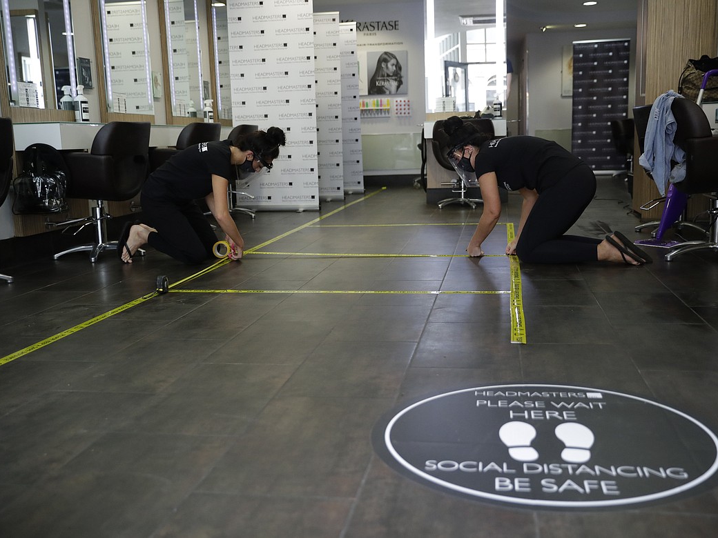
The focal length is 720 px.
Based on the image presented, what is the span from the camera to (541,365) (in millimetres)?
2663

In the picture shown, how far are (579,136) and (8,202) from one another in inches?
508

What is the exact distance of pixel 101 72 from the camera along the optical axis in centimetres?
708

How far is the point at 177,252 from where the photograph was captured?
17.4 ft

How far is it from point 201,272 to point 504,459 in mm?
3482

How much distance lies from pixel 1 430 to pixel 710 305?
10.3 ft

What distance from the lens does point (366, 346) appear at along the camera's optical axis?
3.03 metres

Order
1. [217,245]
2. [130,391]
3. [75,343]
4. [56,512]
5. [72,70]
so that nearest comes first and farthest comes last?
[56,512] → [130,391] → [75,343] → [217,245] → [72,70]

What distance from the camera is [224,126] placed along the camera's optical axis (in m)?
9.48

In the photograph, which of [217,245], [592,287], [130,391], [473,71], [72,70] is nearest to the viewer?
[130,391]

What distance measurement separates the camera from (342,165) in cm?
1035

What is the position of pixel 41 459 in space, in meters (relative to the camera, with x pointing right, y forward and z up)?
(-0.90, 2.04, -0.54)

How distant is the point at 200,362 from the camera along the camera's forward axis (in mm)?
2900

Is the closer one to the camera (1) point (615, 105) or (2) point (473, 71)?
(2) point (473, 71)

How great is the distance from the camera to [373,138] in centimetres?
1354

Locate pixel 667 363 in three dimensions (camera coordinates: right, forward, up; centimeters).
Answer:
(115, 266, -35)

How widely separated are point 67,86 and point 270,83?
119 inches

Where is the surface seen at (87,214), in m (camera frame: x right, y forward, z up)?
(-2.45, 6.47, 0.49)

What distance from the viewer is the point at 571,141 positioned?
15816mm

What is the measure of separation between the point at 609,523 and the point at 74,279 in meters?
4.19

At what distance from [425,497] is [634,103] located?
7.00m

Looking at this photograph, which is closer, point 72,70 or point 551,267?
point 551,267

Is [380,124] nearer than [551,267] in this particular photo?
No
